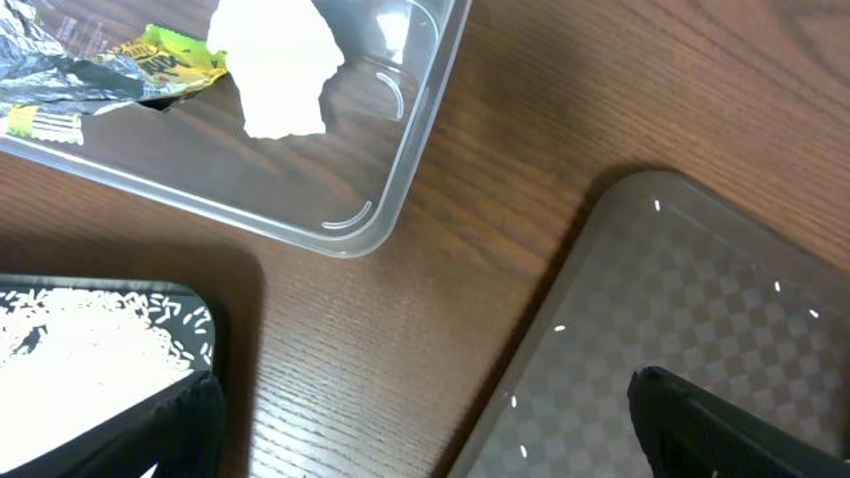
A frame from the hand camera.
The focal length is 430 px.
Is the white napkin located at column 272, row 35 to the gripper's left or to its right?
Left.
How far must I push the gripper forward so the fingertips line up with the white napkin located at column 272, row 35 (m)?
Approximately 0.174 m.
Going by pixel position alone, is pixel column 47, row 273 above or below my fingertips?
Above.
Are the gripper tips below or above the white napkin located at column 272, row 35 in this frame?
Below.
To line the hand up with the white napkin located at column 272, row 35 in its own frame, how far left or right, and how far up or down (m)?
0.080 m left, 0.070 m up.
